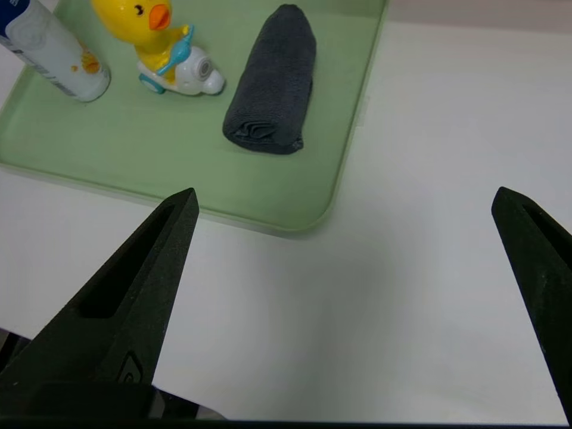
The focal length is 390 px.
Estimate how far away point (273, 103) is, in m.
0.29
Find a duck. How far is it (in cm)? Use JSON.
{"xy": [136, 19], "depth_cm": 28.2}
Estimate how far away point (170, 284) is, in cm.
9.7
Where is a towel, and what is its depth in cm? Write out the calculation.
Pixel: (266, 114)
Opposite edges: (243, 73), (312, 83)
Size in the image = √((312 − 243)² + (83 − 73)²) = 70 px
True size ≈ 5.5 cm
Depth = focal length × true size ÷ size in the image = 390 × 5.5 ÷ 70 = 30.6 cm
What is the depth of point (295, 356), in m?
0.29
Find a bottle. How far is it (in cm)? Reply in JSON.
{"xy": [17, 21], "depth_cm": 30.4}
